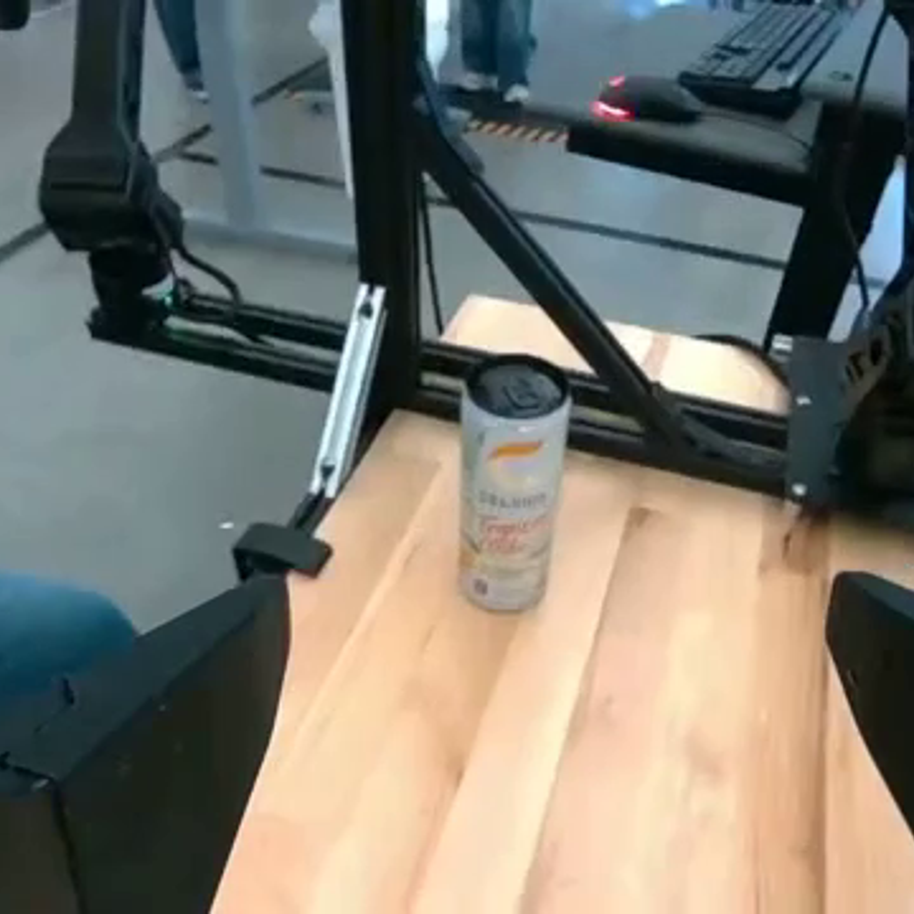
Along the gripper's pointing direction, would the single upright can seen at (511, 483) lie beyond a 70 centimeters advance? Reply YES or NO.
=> NO
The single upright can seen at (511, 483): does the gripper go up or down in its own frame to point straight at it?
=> down
